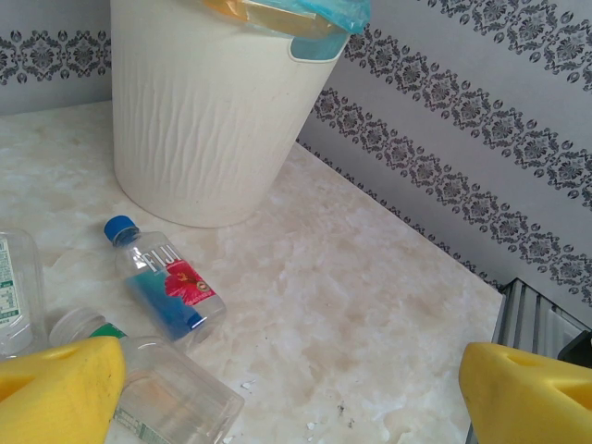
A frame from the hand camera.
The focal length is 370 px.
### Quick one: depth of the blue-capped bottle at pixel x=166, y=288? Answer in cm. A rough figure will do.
34 cm.

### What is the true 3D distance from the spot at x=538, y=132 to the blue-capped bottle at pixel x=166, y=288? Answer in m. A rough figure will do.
0.59 m.

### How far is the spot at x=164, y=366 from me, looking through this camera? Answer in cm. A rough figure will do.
32 cm.

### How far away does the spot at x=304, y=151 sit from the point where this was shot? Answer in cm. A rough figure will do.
73 cm.

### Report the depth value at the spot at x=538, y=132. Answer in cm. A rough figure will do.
56 cm.

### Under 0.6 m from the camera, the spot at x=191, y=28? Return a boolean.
True

